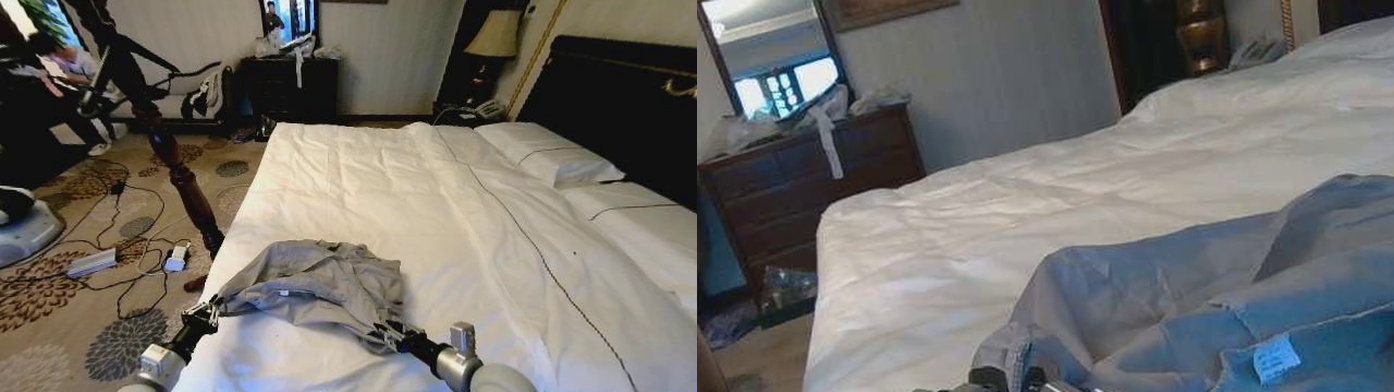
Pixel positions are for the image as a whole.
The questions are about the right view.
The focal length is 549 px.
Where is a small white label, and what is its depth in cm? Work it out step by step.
Pixel: (1276, 357)
Edge pixels: (1265, 341), (1283, 376)
Apparent size = √((1283 − 1265)² + (376 − 341)²) = 39 px
Real size ≈ 2.0 cm
Distance = focal length × real size / apparent size = 549 × 2.0 / 39 = 28.2 cm
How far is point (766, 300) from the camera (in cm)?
304.8
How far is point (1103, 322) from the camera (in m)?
0.394
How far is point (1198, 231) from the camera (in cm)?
45.9
